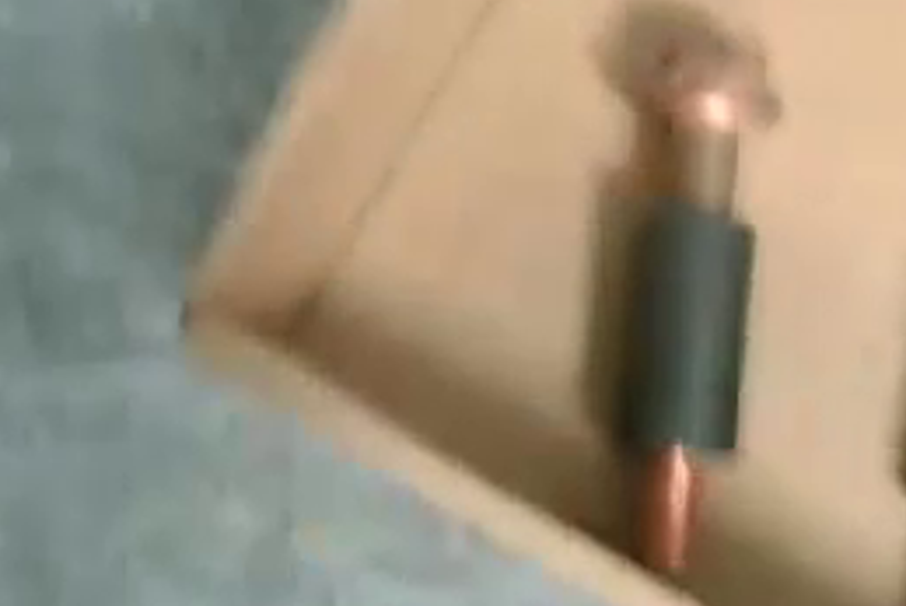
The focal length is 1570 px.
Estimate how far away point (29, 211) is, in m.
0.251
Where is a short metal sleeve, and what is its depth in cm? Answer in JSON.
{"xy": [694, 257], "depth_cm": 22.7}
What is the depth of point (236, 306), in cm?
21.4
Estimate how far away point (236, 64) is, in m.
0.249
